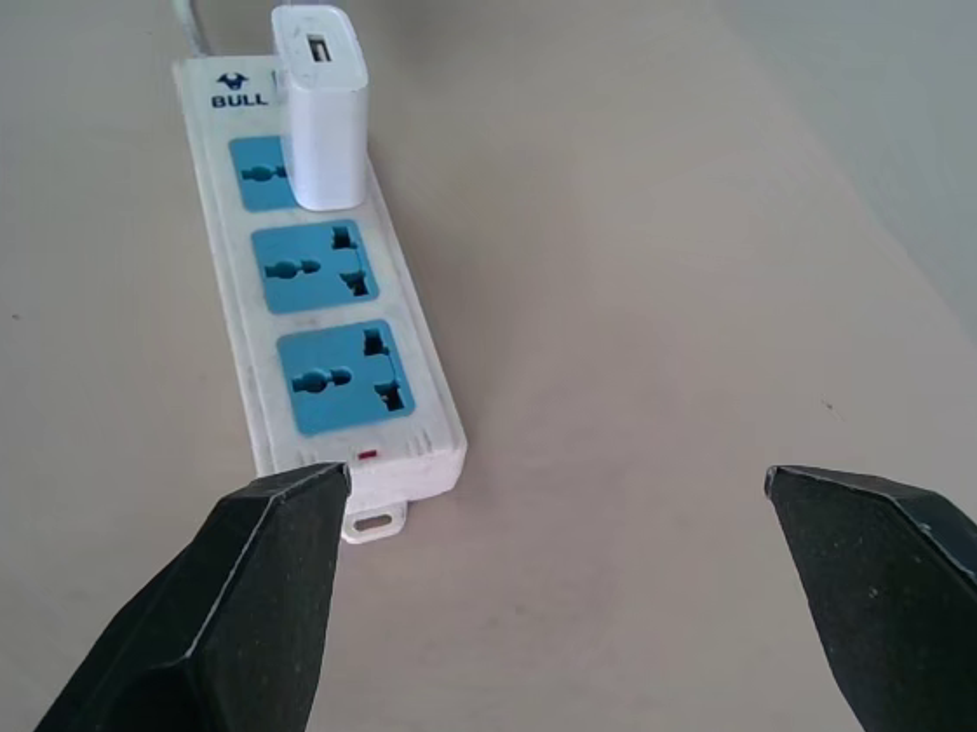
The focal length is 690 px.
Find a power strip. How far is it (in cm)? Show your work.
Location: (342, 375)
Edge pixels: (225, 318), (403, 259)
Span in the image = √((403 - 225)² + (318 - 259)²) = 188 px
Physical span ≈ 5.9 cm
Depth = focal length × physical span / span in the image = 690 × 5.9 / 188 = 21.7 cm
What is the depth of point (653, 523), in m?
0.237
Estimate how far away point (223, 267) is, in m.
0.210
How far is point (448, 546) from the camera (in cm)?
21.7
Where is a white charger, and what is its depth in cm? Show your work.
Location: (323, 68)
Edge pixels: (282, 110), (366, 103)
Span in the image = √((366 - 282)² + (110 - 103)²) = 84 px
Physical span ≈ 2.5 cm
Depth = focal length × physical span / span in the image = 690 × 2.5 / 84 = 20.5 cm
